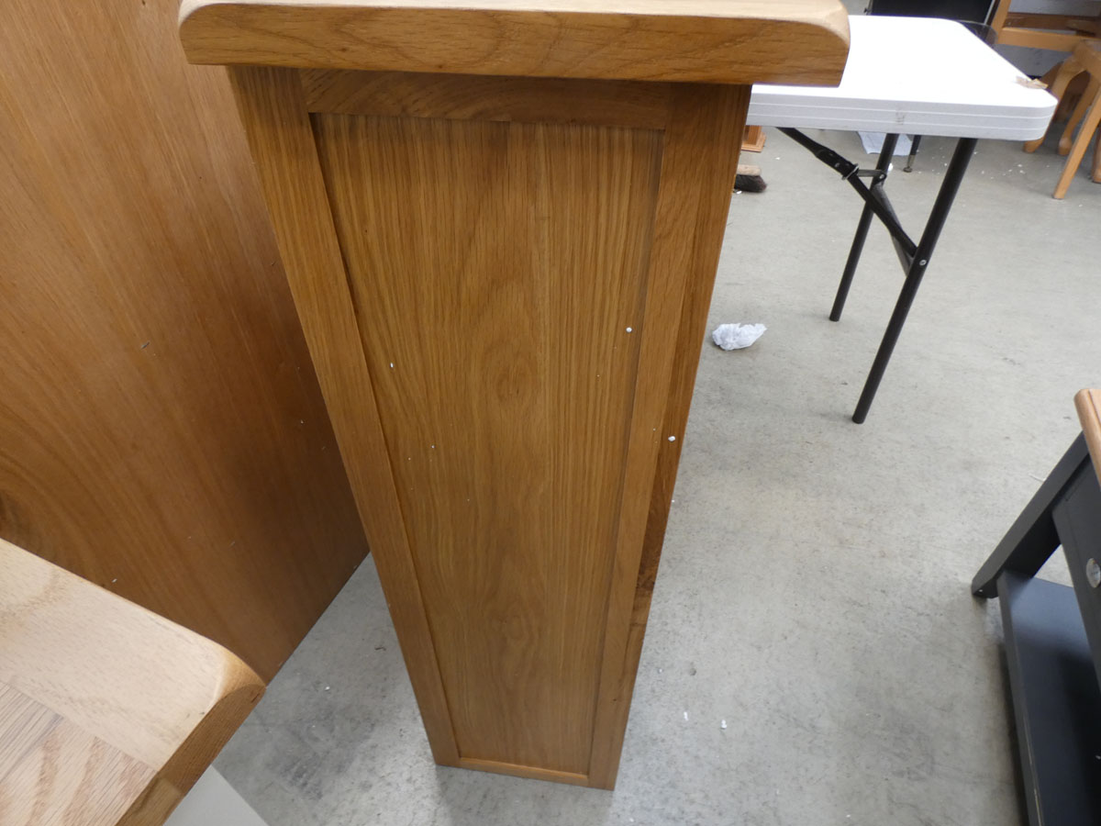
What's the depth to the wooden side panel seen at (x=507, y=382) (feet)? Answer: Approx. 2.7 ft
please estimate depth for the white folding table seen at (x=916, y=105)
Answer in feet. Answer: Approx. 4.3 ft
